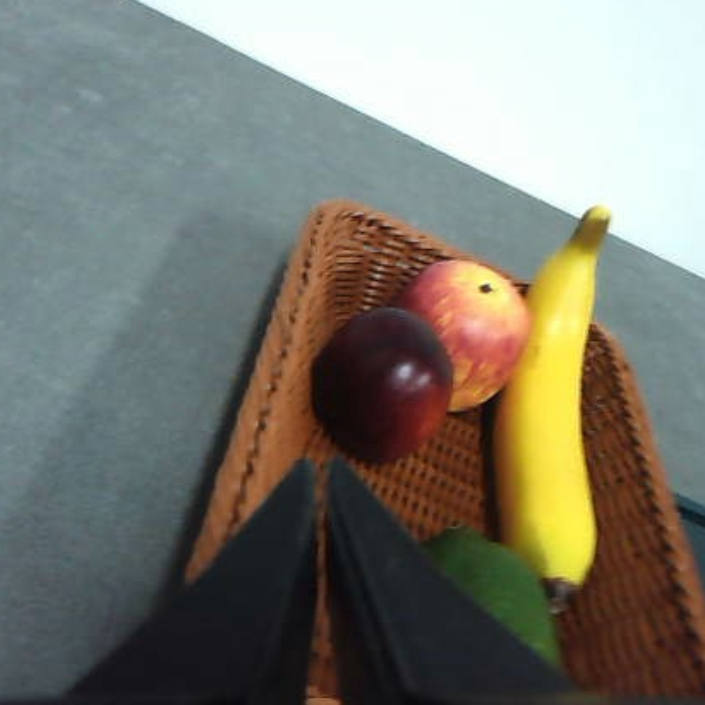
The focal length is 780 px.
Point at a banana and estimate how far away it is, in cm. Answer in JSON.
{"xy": [542, 491], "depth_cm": 34.0}
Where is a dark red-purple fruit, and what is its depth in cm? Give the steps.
Location: (383, 374)
Endpoints: (326, 430), (438, 339)
Apparent span = sqrt((438 - 326)^2 + (430 - 339)^2) = 144 px
Actual span: about 6.5 cm
Distance = focal length * actual span / apparent span = 780 * 6.5 / 144 = 35.2 cm
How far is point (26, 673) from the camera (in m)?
0.24
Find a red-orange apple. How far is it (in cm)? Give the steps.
Location: (474, 309)
Endpoints: (440, 263), (502, 385)
Apparent span = sqrt((502 - 440)^2 + (385 - 263)^2) = 137 px
Actual span: about 6.8 cm
Distance = focal length * actual span / apparent span = 780 * 6.8 / 137 = 38.7 cm
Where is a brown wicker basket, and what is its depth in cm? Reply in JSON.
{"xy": [638, 632], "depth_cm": 30.5}
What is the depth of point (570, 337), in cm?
40.1
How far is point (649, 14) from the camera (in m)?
0.66
